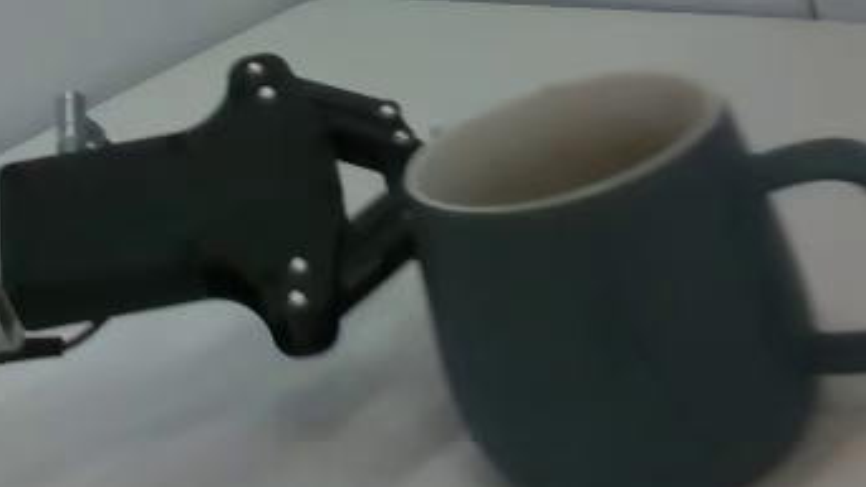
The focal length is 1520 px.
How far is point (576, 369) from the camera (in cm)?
36.2
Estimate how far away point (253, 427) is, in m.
0.486
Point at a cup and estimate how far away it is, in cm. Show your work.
Position in the image: (634, 354)
Endpoints: (594, 78), (763, 473)
Size in the image = √((763 - 594)² + (473 - 78)²) = 430 px
Actual size ≈ 10.7 cm
Distance = focal length · actual size / size in the image = 1520 · 10.7 / 430 = 37.8 cm
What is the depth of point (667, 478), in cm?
36.7
